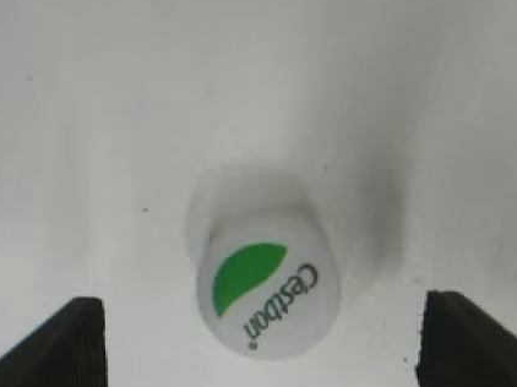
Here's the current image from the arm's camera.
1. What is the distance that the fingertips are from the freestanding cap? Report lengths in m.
0.010 meters
